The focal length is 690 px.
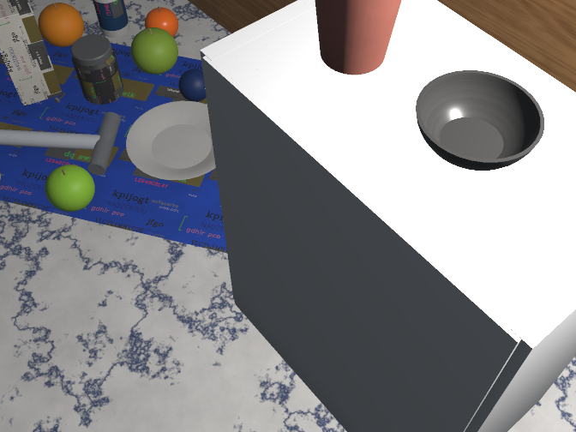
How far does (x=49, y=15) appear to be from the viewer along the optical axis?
3.901ft

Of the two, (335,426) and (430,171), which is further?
(335,426)

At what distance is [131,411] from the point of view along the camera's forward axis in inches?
33.29

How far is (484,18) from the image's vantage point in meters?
1.080

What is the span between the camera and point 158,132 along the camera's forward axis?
111.3cm

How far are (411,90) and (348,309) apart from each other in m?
0.203

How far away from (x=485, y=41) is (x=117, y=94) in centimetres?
72.0

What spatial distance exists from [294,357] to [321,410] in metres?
0.074

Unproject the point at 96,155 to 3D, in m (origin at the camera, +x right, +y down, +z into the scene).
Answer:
(-0.293, -0.093, 1.056)

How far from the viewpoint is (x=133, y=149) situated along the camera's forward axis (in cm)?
107.5

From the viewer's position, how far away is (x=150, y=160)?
1073 millimetres

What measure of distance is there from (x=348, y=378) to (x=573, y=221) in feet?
1.061

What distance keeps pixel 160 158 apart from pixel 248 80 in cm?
54.2

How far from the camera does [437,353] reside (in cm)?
52.4

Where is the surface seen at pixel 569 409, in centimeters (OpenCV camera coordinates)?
(35.0, 24.0, 84.4)

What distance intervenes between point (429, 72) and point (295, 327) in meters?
0.338

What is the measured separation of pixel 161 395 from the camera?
0.858 metres

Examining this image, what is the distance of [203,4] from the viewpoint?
1.756 metres

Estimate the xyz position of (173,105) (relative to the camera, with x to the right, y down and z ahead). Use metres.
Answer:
(-0.188, -0.182, 1.130)
